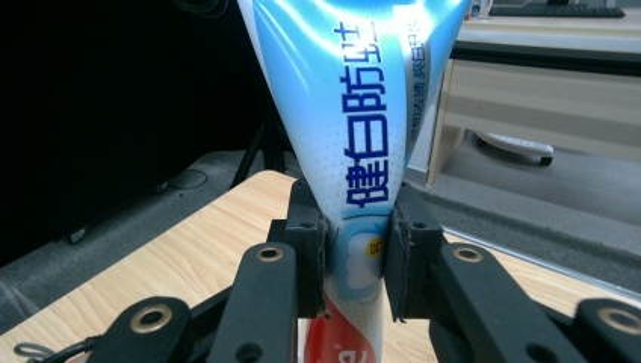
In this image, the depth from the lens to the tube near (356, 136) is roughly 7.5cm.
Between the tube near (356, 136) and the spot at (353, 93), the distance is 1.0cm.
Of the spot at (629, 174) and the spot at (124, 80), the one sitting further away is the spot at (629, 174).
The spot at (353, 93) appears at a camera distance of 7.2cm.
